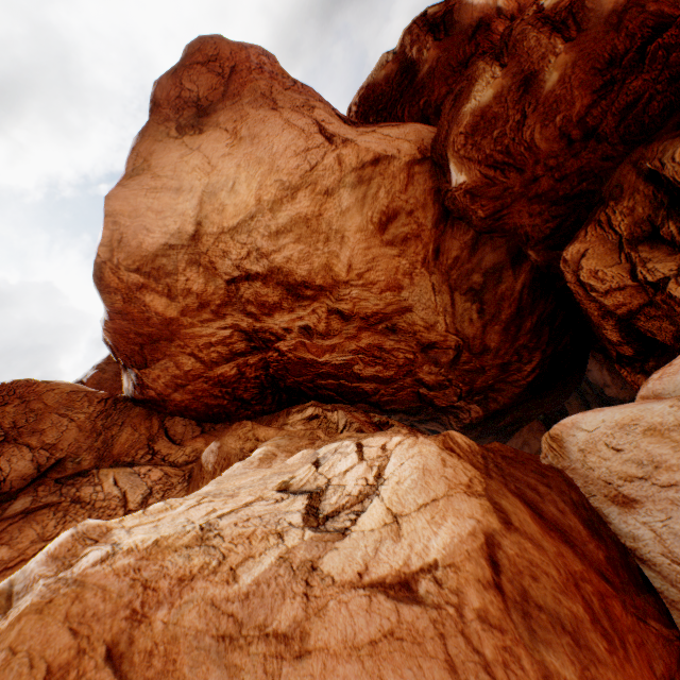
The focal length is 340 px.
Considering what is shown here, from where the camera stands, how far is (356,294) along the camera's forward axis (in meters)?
14.3

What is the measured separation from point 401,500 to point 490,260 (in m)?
12.0

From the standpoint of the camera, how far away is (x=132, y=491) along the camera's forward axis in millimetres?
14344

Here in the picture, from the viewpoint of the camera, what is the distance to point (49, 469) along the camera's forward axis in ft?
52.3

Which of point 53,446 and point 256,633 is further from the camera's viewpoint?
point 53,446

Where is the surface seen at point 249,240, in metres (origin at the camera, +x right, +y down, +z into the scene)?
(-3.60, -3.94, 13.49)

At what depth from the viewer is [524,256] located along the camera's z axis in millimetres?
14812

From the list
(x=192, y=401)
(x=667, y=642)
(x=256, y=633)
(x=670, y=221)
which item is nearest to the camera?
(x=256, y=633)

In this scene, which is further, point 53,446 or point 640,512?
point 53,446

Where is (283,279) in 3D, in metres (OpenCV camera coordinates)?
(-2.35, -2.49, 14.09)

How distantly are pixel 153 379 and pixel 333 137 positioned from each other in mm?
15118

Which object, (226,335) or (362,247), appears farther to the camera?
(226,335)

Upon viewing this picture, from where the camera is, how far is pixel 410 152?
15078mm

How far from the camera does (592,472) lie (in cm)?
632

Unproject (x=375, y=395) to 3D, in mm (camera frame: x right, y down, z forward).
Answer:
(1914, 2999, 18281)

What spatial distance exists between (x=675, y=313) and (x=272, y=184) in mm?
13358

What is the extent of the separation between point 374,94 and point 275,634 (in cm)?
3375

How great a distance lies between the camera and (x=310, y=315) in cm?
1505

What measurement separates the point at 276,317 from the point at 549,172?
11893mm

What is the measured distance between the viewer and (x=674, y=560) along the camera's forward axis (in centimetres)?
533

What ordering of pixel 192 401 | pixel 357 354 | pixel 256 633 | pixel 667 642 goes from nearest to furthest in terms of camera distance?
pixel 256 633
pixel 667 642
pixel 357 354
pixel 192 401

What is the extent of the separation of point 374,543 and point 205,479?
11.3 metres

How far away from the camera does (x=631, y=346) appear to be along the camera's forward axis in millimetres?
11461
